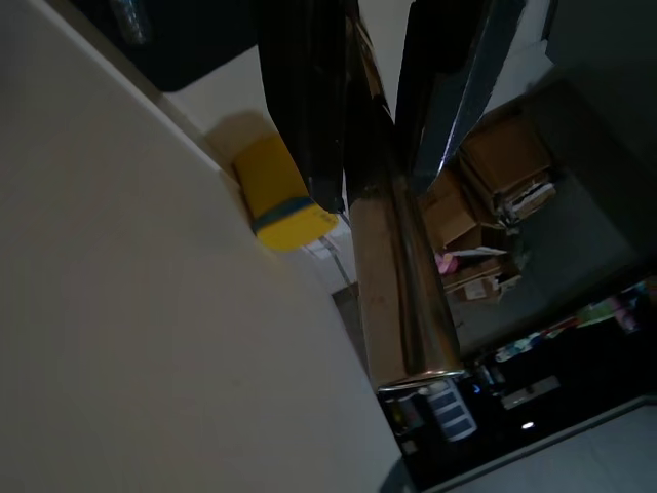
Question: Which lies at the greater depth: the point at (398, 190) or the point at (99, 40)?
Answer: The point at (99, 40)

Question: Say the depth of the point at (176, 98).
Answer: Approximately 85 centimetres

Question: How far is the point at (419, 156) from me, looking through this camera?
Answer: Approximately 8 centimetres

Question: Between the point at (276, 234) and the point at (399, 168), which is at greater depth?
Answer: The point at (276, 234)

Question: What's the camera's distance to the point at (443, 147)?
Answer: Approximately 8 centimetres

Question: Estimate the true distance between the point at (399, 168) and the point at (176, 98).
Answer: Approximately 89 centimetres

